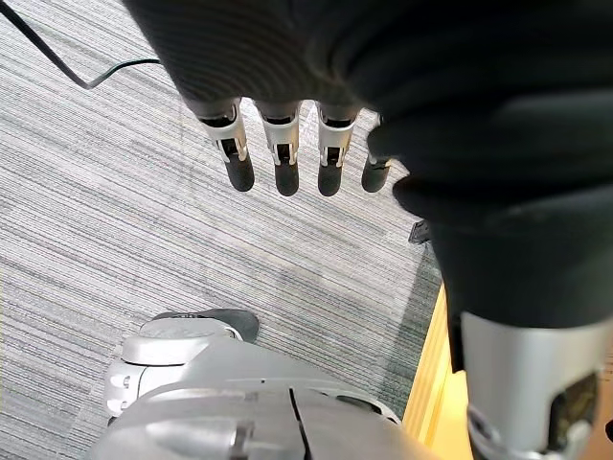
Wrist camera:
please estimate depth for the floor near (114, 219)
approximately 52.8 centimeters
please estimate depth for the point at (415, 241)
approximately 66.1 centimeters
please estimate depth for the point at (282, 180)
approximately 19.6 centimeters
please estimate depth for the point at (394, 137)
approximately 6.1 centimeters
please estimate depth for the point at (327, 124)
approximately 13.8 centimeters
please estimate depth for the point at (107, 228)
approximately 52.3 centimeters
